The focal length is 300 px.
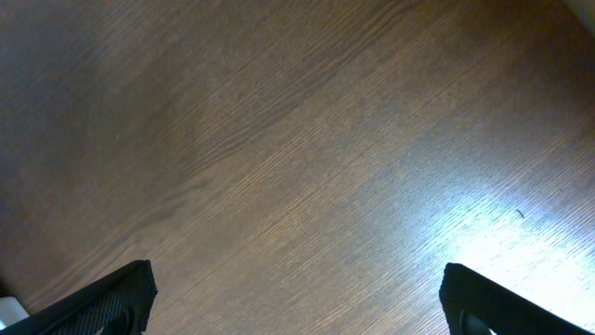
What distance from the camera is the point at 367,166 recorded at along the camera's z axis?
0.299 m

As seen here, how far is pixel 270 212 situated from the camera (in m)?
0.305

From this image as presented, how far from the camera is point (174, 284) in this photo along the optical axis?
31.3cm

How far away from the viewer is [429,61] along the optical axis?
0.293 m

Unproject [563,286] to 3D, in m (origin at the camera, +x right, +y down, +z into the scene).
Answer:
(0.261, 0.116, 0.290)

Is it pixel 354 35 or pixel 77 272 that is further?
pixel 77 272

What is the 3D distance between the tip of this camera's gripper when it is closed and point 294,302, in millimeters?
236

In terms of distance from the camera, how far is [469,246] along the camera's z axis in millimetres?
295

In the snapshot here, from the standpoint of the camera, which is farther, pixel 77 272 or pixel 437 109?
pixel 77 272

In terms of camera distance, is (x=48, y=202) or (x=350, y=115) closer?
(x=350, y=115)

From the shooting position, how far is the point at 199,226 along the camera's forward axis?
1.017 ft

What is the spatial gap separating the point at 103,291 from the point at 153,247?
267 millimetres

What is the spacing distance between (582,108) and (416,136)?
0.157 meters

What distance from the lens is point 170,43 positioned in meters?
0.307

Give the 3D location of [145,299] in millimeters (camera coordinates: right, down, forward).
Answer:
(-45, 40, 91)

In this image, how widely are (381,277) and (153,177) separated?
0.254 meters

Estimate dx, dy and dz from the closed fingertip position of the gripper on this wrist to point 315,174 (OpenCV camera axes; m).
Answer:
(0.021, -0.027, 0.207)

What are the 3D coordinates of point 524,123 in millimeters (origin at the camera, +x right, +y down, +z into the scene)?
(222, -42, 288)

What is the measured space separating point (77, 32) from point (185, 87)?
0.131 meters

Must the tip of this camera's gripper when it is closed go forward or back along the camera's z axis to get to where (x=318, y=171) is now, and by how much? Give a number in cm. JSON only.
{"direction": "forward", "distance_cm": 20.7}

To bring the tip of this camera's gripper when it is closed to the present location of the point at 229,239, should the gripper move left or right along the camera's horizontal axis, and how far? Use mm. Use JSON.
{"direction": "left", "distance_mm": 67}

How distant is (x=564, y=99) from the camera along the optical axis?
0.286m

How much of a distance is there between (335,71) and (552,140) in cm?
22.0

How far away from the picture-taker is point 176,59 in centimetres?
30.7

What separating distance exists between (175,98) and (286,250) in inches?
7.60
